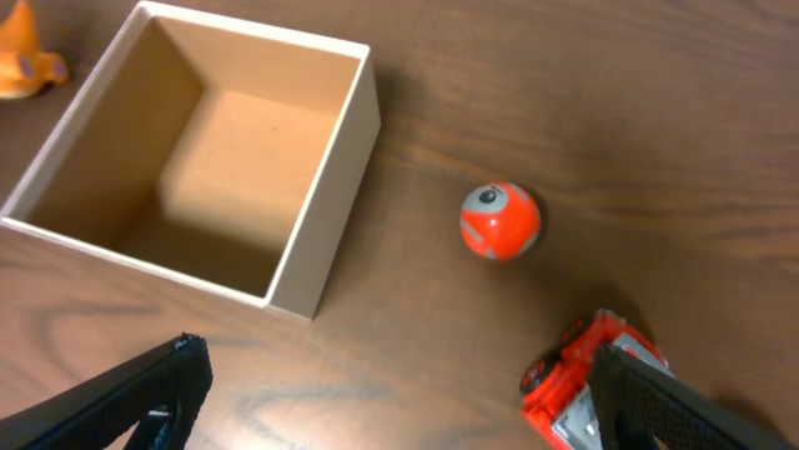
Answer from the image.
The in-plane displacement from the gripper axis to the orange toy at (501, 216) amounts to 0.072 m to the right and 0.042 m down.
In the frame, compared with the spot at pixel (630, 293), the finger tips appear lower.
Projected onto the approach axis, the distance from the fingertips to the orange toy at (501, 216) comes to 0.187 m.
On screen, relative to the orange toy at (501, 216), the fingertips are lower.
